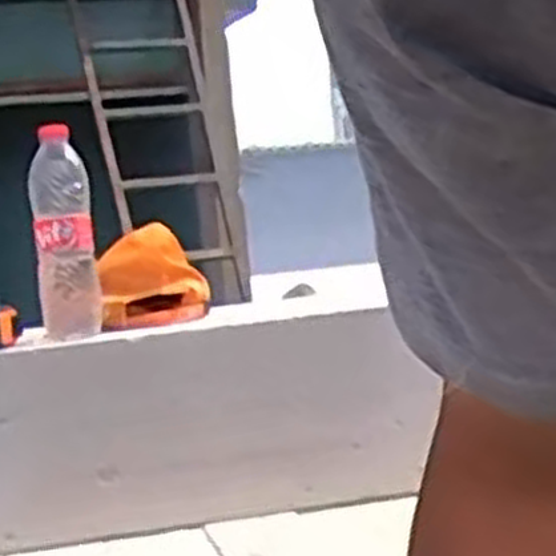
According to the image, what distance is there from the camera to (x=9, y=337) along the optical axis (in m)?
1.11

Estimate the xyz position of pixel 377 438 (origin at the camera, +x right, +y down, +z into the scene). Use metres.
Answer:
(0.102, 0.167, 1.150)

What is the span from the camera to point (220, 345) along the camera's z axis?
1138mm

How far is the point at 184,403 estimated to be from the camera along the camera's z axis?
112.9 centimetres

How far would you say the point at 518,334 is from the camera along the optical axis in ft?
1.08

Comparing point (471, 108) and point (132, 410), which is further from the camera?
point (132, 410)

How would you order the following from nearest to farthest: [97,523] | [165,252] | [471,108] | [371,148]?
1. [471,108]
2. [371,148]
3. [97,523]
4. [165,252]

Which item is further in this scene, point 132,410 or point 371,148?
point 132,410

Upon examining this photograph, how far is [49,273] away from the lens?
112.4cm

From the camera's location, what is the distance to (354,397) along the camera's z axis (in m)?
1.15

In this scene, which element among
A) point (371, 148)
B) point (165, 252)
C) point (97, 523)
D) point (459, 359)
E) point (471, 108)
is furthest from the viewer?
point (165, 252)

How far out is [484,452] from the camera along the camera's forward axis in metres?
0.40

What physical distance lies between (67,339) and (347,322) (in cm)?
29.7

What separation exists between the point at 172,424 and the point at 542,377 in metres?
0.82

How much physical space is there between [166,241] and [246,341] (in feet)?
0.52

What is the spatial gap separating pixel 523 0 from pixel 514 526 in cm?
22.7

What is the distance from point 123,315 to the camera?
1169 millimetres

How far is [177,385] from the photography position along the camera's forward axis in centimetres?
112.8

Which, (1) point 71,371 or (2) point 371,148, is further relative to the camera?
(1) point 71,371

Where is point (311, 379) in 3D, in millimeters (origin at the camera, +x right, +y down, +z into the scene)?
(35, 107, 1149)

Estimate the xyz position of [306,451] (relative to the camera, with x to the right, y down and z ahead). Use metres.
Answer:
(0.029, 0.180, 1.142)

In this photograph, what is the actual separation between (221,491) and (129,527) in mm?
100

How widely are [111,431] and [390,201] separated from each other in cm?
82.3
